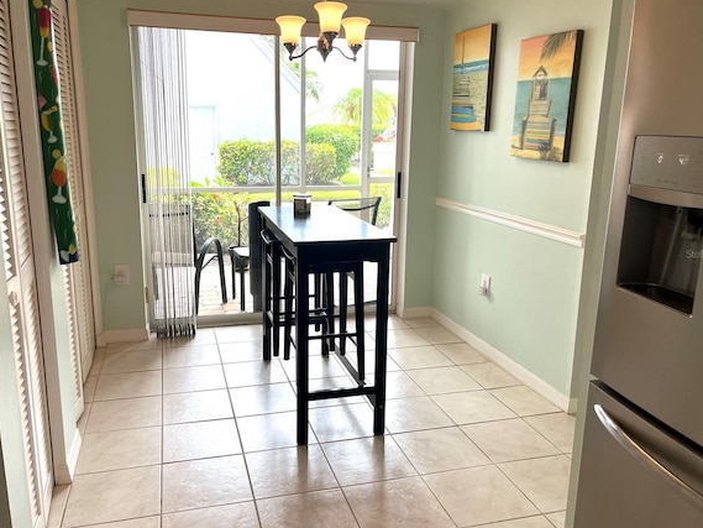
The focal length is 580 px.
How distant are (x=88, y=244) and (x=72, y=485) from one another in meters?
1.61

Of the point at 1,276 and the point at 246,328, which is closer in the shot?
the point at 1,276

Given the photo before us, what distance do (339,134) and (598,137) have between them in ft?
6.34

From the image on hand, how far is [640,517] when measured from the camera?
1482 mm

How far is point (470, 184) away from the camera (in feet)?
12.6

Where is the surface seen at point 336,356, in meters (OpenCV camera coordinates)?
(-0.09, 0.54, 3.36)

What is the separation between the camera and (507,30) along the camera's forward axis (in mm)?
3351

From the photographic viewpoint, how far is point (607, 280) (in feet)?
5.06

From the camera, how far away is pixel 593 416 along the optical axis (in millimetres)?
1666

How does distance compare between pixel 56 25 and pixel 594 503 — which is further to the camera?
pixel 56 25

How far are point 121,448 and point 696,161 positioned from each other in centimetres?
245

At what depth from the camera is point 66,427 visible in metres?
2.34

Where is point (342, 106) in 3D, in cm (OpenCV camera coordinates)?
(-6, -112, 412)

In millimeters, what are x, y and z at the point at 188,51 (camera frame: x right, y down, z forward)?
(-1049, -1367, 3681)

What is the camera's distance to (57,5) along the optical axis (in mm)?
2849

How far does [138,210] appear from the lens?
3.71 meters

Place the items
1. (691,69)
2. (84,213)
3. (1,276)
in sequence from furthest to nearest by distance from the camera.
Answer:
1. (84,213)
2. (1,276)
3. (691,69)

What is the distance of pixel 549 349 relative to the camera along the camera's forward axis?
10.5ft

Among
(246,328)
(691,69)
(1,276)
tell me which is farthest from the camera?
(246,328)

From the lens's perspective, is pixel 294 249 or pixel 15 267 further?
pixel 294 249

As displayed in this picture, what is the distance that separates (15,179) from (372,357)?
232 centimetres

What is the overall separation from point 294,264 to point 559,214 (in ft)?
4.58

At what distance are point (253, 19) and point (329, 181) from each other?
3.96ft
